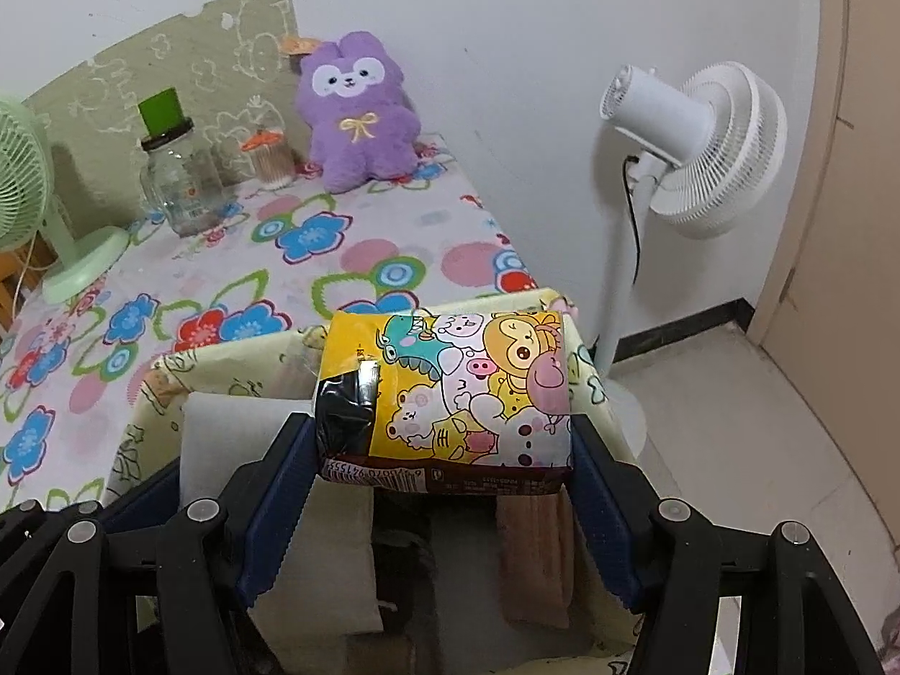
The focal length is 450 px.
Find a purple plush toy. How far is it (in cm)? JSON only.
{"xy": [356, 112], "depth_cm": 47.2}
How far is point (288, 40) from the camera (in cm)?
49.5
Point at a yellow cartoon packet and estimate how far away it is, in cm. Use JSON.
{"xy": [448, 405], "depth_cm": 11.0}
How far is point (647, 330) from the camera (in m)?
1.081
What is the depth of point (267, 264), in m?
0.414
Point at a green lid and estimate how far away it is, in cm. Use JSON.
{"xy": [160, 112], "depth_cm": 40.4}
